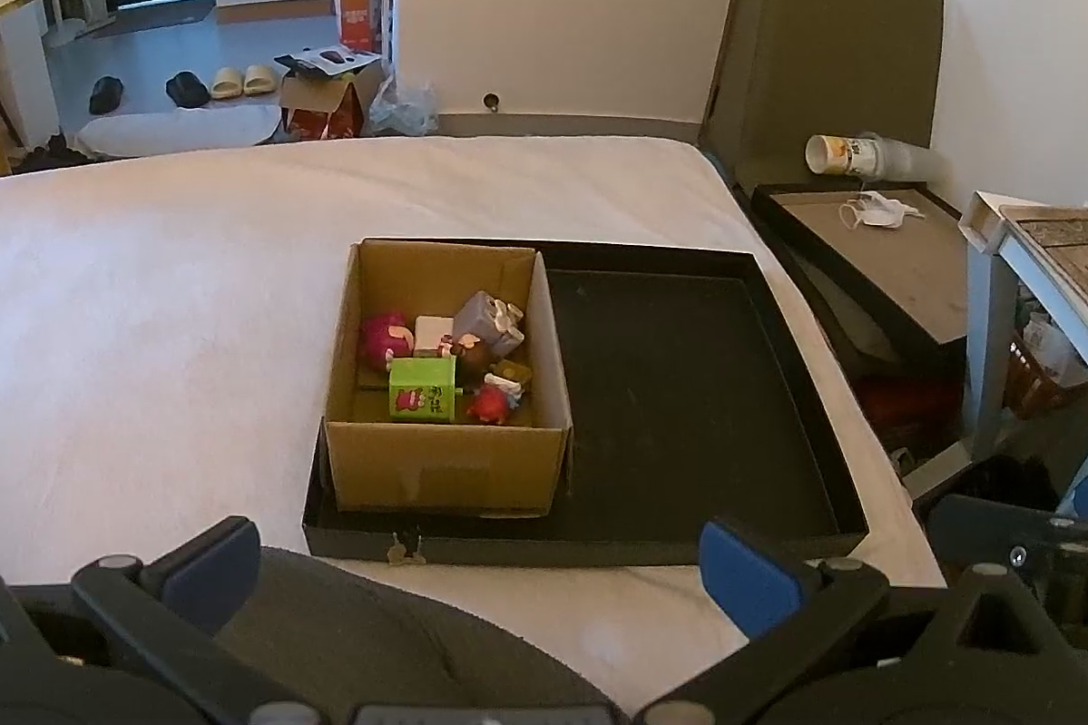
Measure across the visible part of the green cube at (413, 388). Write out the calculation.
Physical size ≈ 4.8 cm
Endpoints: (387, 388), (456, 388)
Size in the image = 456 - 387 = 69 px
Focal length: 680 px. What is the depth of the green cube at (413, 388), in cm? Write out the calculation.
Distance = focal length * physical size / size in the image = 680 * 4.8 / 69 = 47.3 cm
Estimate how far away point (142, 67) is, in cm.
208.3
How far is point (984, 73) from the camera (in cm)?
77.2
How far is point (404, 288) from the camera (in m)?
0.533
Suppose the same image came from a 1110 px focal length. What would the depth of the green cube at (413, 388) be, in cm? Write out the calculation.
Distance = focal length * physical size / size in the image = 1110 * 4.8 / 69 = 77.2 cm
